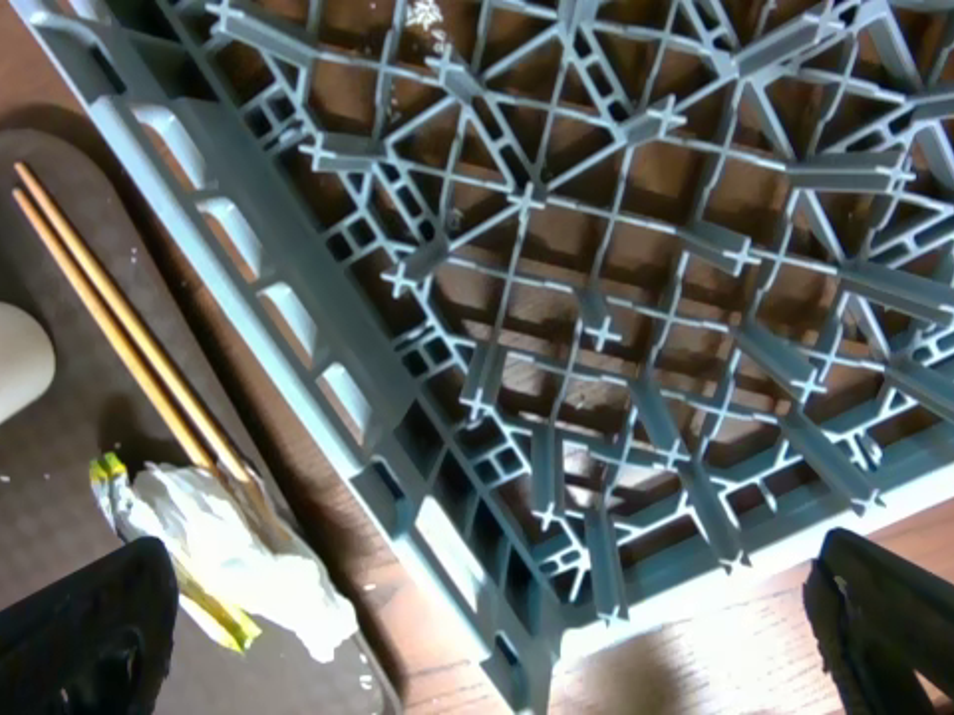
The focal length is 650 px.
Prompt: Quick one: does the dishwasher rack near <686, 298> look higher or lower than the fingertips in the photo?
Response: higher

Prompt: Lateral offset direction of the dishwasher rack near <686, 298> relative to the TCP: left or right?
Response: right

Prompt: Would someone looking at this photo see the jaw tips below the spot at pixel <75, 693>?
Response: no

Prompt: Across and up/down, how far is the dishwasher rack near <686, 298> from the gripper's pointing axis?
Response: 98 millimetres to the right, 33 millimetres down

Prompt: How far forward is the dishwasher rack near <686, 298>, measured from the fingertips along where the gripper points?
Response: 223 millimetres

